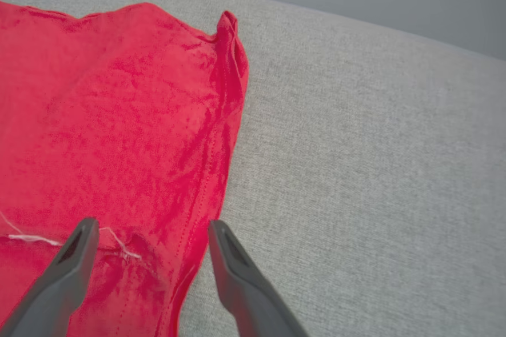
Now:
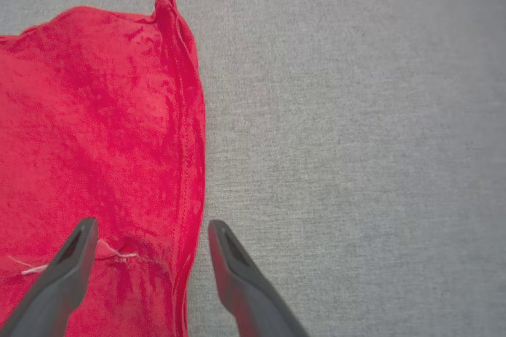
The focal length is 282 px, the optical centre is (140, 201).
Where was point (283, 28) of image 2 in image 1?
[394, 236]
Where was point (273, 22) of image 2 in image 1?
[385, 222]
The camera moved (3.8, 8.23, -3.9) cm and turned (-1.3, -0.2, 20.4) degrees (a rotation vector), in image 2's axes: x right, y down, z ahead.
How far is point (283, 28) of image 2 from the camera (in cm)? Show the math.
Match in image 1: (394, 236)
Lens distortion: too large to triangulate
Estimated depth ≈ 18.3 cm
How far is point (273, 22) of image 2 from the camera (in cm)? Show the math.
Match in image 1: (385, 222)
Lens distortion: too large to triangulate
Estimated depth ≈ 18.6 cm
